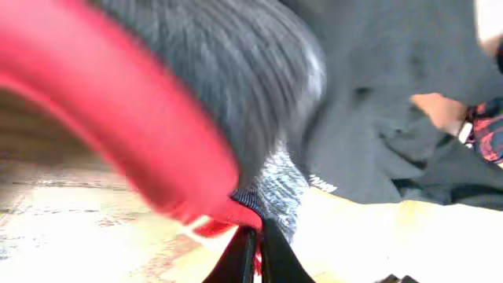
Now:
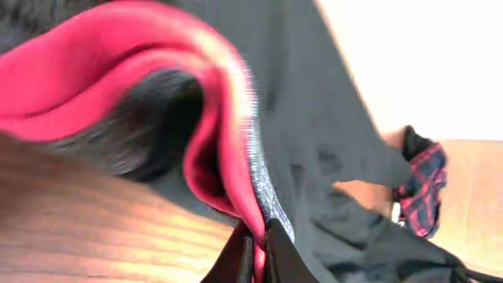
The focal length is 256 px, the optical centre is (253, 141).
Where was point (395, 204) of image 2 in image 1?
[466, 125]
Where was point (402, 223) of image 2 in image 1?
[470, 146]
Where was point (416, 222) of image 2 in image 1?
[487, 145]
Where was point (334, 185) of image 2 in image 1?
[411, 97]
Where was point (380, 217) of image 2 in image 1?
[447, 138]
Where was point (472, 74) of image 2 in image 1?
out of view
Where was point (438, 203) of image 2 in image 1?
out of view
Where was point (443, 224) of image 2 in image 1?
out of view
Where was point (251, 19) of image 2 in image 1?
out of view
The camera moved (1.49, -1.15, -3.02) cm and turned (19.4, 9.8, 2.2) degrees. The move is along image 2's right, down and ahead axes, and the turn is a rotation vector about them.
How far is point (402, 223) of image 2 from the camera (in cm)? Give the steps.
In image 1: (470, 146)
Lens distortion: small
Corrected for the turn = (470, 146) rotated by (-19.4, -9.8, -2.2) degrees = (415, 223)
Disparity in x = 415 - 402 = 13 px
Pixels from centre = 415 - 253 = 162 px
Depth = (focal length * move right - pixels from centre * move ahead) / disparity = (256 * 1.49 - 162 * (-3.02)) / 13 = (381.44 - (-489.24)) / 13 = 870.68 / 13 = 67.0 cm
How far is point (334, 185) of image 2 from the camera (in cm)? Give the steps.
In image 1: (411, 97)
Lens distortion: small
Corrected for the turn = (411, 97) rotated by (-19.4, -9.8, -2.2) degrees = (355, 180)
Disparity in x = 355 - 334 = 21 px
Pixels from centre = 355 - 253 = 102 px
Depth = (focal length * move right - pixels from centre * move ahead) / disparity = (256 * 1.49 - 102 * (-3.02)) / 21 = (381.44 - (-308.04)) / 21 = 689.48 / 21 = 32.8 cm
